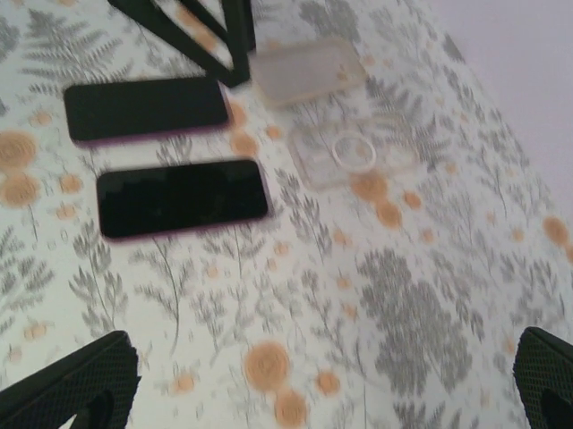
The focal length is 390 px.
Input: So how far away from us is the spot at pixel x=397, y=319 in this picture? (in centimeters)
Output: approximately 37 cm
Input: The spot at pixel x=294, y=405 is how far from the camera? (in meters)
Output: approximately 0.32 m
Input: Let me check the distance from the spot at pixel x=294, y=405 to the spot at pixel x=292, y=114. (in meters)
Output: approximately 0.30 m
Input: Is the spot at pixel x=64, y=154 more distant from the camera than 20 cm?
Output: yes
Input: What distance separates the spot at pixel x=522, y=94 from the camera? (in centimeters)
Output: approximately 50 cm
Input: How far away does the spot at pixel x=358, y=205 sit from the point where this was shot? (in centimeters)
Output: approximately 41 cm
